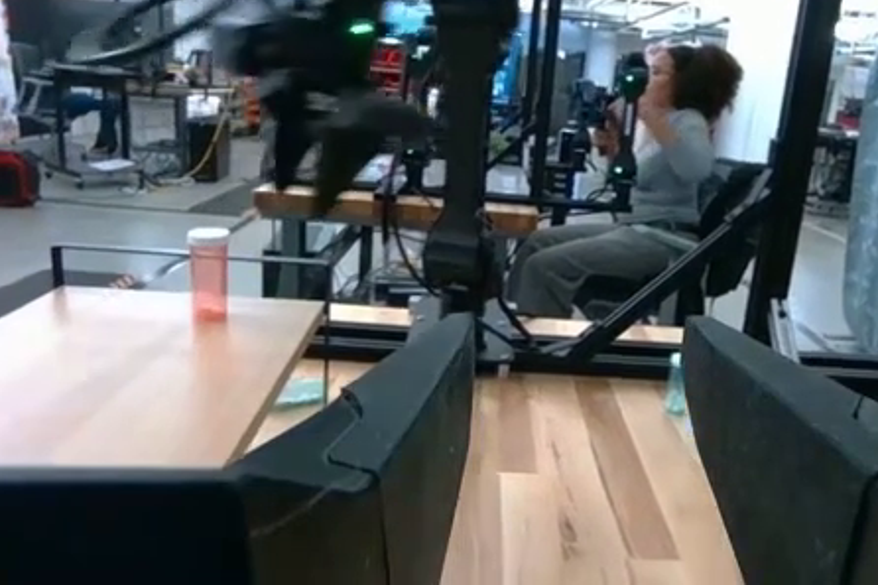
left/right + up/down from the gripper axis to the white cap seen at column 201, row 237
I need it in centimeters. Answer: Left 22.9 cm, down 8.8 cm.
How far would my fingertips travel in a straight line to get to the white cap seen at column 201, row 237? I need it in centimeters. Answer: Around 38.4 cm.
